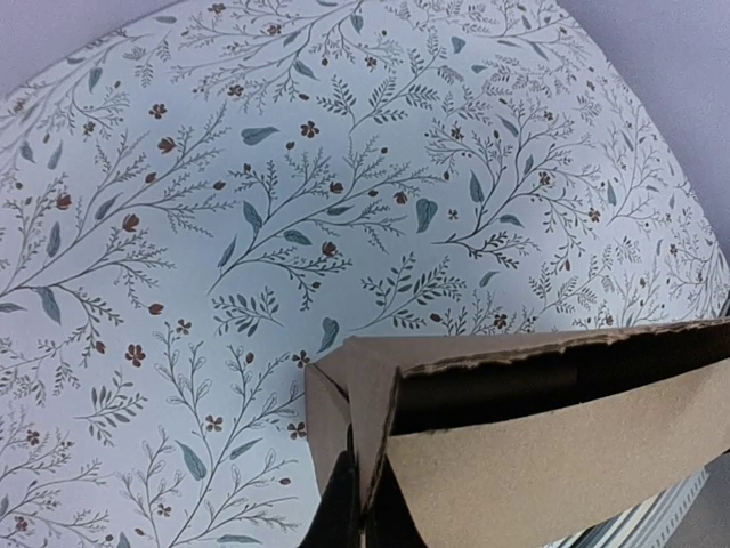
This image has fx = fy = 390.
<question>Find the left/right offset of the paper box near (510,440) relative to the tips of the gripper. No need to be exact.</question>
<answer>5 centimetres right to line up with the paper box near (510,440).</answer>
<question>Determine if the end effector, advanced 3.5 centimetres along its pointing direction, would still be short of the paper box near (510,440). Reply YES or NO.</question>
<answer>NO</answer>
